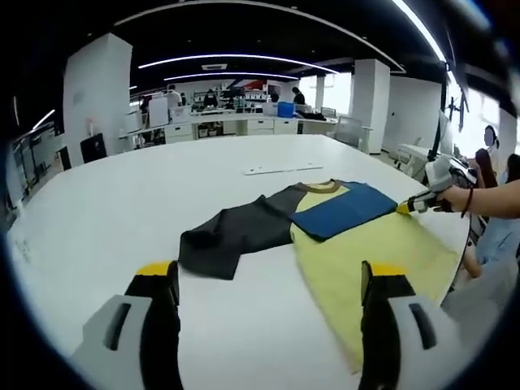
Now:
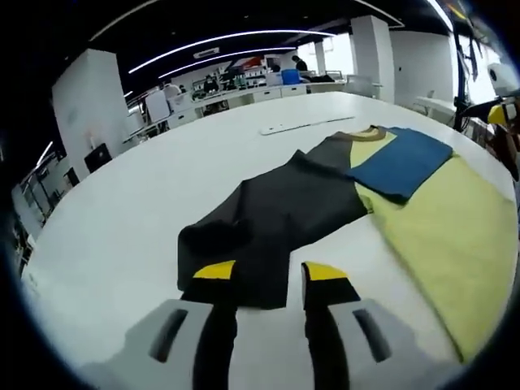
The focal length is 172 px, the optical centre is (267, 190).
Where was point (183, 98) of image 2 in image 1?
[183, 111]
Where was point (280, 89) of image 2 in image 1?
[274, 121]
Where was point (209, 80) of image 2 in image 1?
[210, 94]
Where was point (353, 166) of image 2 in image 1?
[296, 211]
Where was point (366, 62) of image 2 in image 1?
[361, 104]
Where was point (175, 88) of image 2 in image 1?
[177, 96]
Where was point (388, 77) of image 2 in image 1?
[380, 121]
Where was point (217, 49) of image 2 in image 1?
[225, 65]
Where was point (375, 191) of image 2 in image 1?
[303, 230]
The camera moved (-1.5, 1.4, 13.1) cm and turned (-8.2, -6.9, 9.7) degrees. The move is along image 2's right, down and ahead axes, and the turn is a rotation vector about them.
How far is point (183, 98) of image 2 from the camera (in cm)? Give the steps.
Same point in image 1: (183, 111)
Lens distortion: too large to triangulate
Estimated depth ≈ 175.0 cm
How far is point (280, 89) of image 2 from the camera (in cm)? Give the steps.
Same point in image 1: (274, 121)
Lens distortion: too large to triangulate
Estimated depth ≈ 207.9 cm
